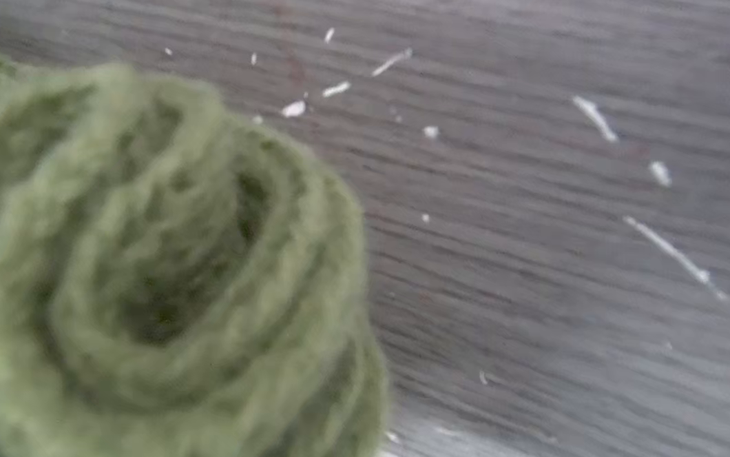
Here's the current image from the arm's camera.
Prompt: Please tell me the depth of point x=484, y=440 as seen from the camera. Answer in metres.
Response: approx. 0.114 m

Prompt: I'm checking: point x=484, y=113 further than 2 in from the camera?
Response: yep

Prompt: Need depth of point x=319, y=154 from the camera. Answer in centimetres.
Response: approx. 9.6 cm

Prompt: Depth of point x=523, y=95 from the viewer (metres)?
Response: approx. 0.090 m

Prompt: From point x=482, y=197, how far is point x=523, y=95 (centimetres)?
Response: approx. 1.8 cm

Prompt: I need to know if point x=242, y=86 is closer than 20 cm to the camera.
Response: yep

